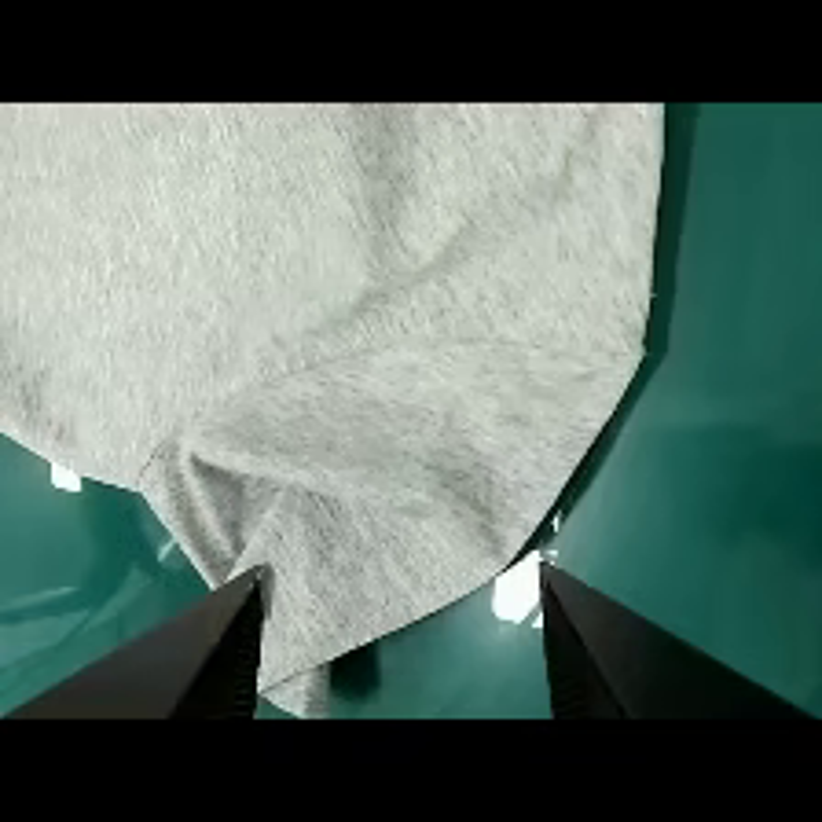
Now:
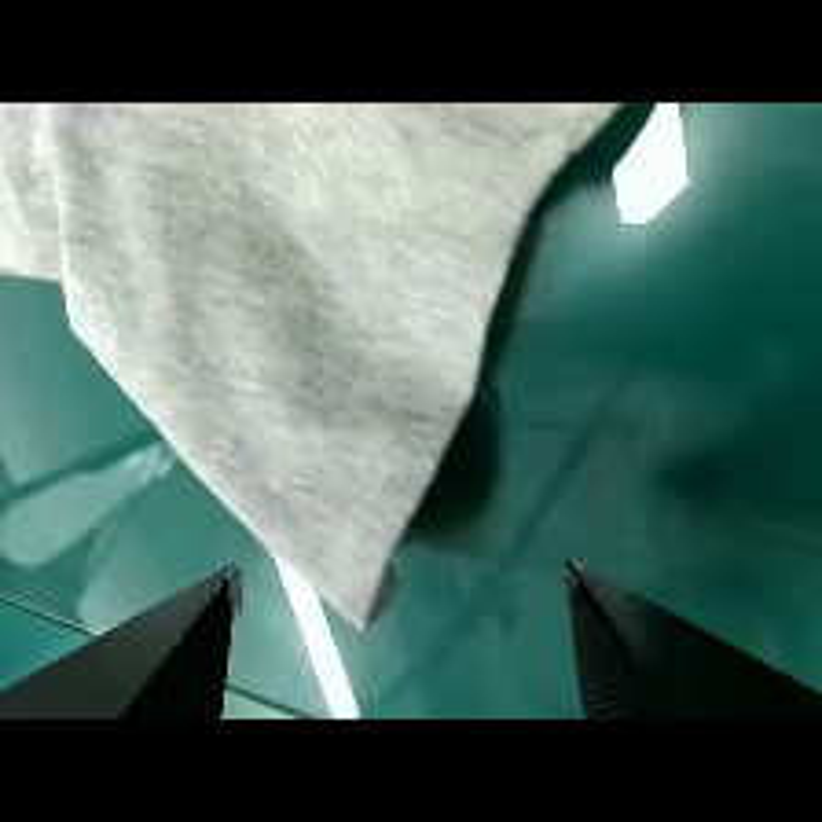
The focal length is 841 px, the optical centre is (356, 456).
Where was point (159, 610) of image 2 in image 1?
on the gripper
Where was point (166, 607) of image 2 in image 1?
on the gripper
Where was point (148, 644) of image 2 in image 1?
on the gripper
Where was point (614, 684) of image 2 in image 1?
on the gripper
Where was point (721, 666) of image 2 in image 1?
on the gripper
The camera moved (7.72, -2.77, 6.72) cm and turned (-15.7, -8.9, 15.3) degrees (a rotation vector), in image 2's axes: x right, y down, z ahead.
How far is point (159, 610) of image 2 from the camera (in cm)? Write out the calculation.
Same point in image 1: it moves with the camera, so can't triangulate
Depth by eye ≈ 14.0 cm
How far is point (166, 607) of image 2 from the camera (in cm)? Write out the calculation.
Same point in image 1: it moves with the camera, so can't triangulate
Depth by eye ≈ 14.2 cm
